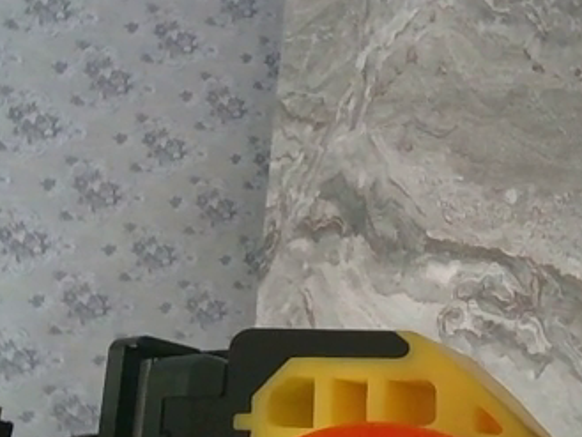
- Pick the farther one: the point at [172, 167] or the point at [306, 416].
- the point at [172, 167]
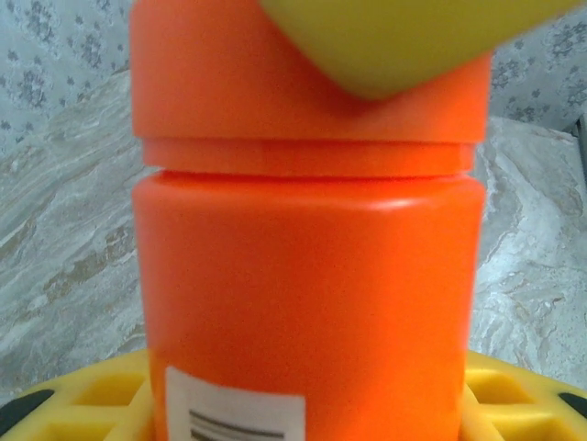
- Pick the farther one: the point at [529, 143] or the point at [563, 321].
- the point at [529, 143]
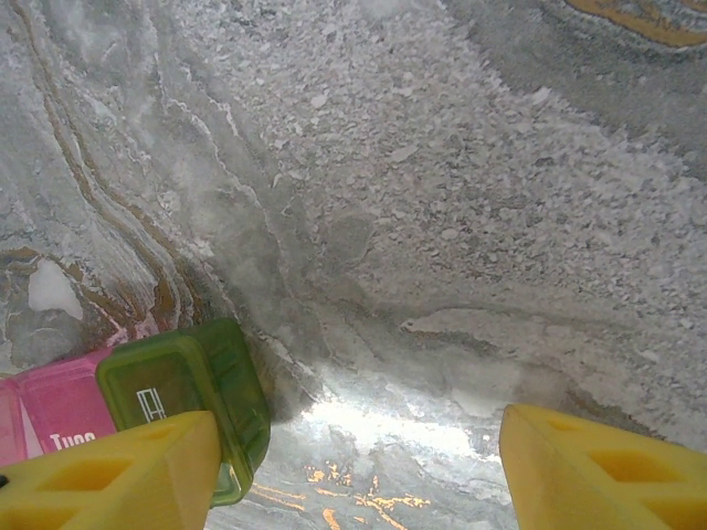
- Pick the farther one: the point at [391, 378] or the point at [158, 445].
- the point at [391, 378]
